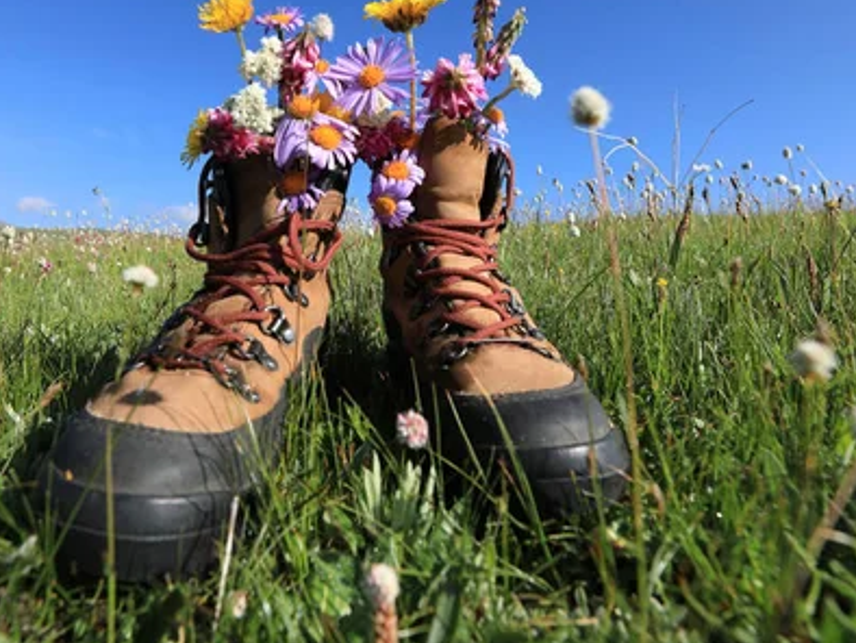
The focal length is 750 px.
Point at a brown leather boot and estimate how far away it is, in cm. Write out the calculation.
Pixel: (200, 385)
Edges: (101, 572), (322, 172)
Size in pixels = √((322 - 101)² + (572 - 172)²) = 457 px
Physical size ≈ 24.5 cm
Distance = focal length · physical size / size in pixels = 750 · 24.5 / 457 = 40.2 cm
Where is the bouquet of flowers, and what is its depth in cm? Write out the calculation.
Pixel: (361, 85)
Edges: (187, 133), (513, 46)
Size in pixels = √((513 - 187)² + (133 - 46)²) = 337 px
Physical size ≈ 22.2 cm
Distance = focal length · physical size / size in pixels = 750 · 22.2 / 337 = 49.4 cm
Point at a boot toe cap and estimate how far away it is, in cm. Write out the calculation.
Pixel: (148, 492)
Edges: (53, 513), (270, 461)
Size in pixels = √((270 - 53)² + (513 - 461)²) = 223 px
Physical size ≈ 10.3 cm
Distance = focal length · physical size / size in pixels = 750 · 10.3 / 223 = 34.6 cm
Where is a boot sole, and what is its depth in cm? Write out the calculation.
Pixel: (155, 515)
Edges: (57, 559), (322, 337)
Size in pixels = √((322 - 57)² + (559 - 337)²) = 346 px
Physical size ≈ 15.5 cm
Distance = focal length · physical size / size in pixels = 750 · 15.5 / 346 = 33.6 cm
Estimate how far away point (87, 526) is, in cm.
32.8
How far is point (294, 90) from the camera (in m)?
0.486
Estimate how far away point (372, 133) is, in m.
0.519
